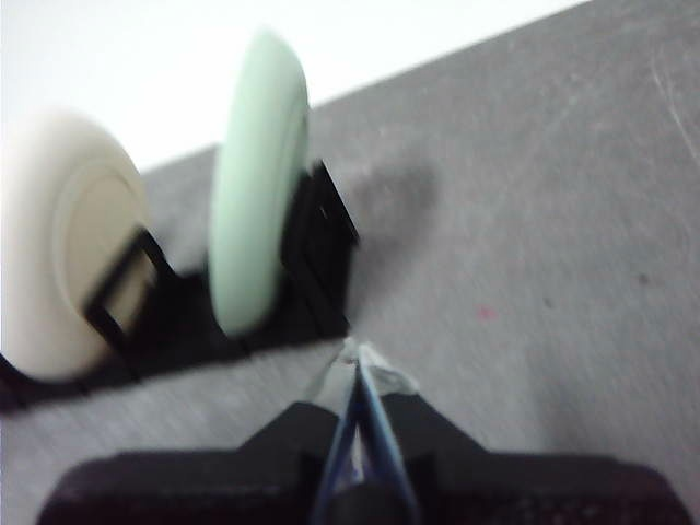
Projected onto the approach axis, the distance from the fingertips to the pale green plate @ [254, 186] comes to 5.3 inches.
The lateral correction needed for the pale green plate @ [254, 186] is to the left.
